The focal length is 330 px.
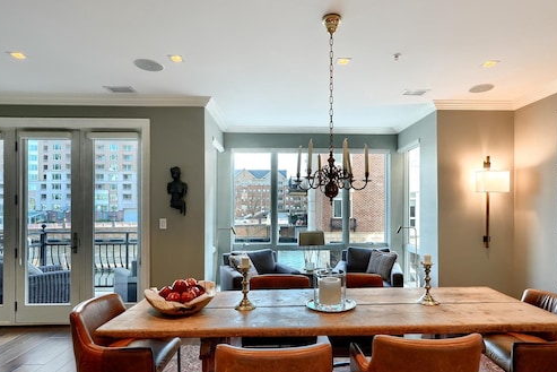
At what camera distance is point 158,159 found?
396 centimetres

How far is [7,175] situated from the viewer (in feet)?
13.3

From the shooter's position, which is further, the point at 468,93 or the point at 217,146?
the point at 217,146

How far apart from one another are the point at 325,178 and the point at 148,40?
1745 mm

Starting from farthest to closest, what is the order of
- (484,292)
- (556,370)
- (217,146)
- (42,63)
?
(217,146) > (42,63) > (484,292) > (556,370)

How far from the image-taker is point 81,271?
3.98m

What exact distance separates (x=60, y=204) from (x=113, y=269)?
1.01 m

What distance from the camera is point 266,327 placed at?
5.64ft

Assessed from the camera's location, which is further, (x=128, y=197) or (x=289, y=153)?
(x=289, y=153)

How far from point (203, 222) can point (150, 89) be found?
1582mm

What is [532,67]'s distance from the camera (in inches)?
120

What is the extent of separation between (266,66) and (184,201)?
1.81 m

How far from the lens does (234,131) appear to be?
552cm

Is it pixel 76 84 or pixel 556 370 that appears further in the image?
pixel 76 84

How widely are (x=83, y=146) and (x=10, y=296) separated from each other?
1978 millimetres

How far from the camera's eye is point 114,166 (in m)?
4.09

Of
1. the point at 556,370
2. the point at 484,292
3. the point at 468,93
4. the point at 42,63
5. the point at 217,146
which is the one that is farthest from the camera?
the point at 217,146

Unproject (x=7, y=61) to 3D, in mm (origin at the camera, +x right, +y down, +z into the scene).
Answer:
(-2390, -1089, 3084)

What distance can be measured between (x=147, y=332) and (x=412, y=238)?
441cm

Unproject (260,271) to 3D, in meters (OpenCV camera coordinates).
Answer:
(-0.25, 1.21, 4.57)

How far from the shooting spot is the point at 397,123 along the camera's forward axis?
5.16 m

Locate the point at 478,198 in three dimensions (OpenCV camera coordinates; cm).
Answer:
(246, 16, 397)

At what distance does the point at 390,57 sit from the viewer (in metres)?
2.89
